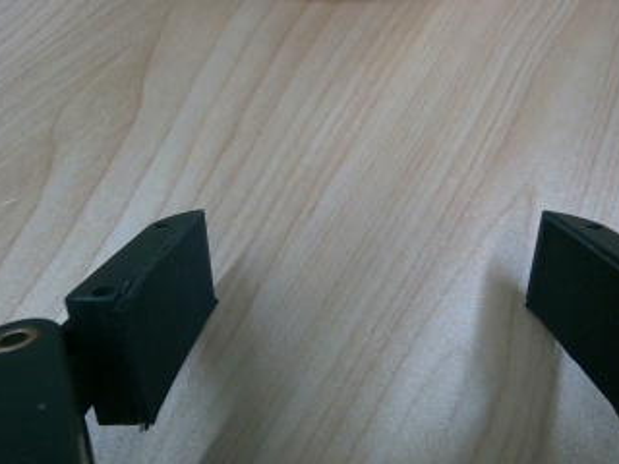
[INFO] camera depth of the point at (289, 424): 9.1 cm.
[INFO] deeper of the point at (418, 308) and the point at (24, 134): The point at (24, 134).
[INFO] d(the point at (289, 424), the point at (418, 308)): 4.0 cm.
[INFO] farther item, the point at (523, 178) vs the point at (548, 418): The point at (523, 178).
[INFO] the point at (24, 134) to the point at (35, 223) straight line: 3.3 cm.
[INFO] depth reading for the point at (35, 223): 11.7 cm.
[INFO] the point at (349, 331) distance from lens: 9.9 cm.
